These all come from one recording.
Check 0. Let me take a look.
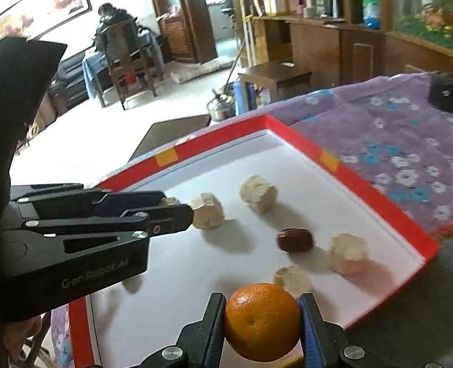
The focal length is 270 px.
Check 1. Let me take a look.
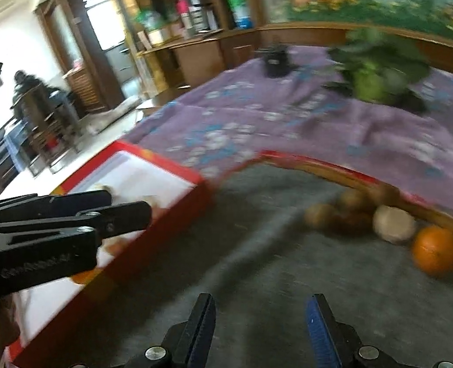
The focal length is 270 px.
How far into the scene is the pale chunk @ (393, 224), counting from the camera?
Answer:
0.17 m
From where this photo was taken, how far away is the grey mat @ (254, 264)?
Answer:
0.20 m
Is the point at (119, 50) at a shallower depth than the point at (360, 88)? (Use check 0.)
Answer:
nope
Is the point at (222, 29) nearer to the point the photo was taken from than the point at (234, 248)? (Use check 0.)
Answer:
nope
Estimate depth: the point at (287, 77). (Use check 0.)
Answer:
1.31 m
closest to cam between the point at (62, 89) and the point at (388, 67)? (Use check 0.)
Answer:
the point at (388, 67)
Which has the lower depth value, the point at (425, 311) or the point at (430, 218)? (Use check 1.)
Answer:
the point at (425, 311)
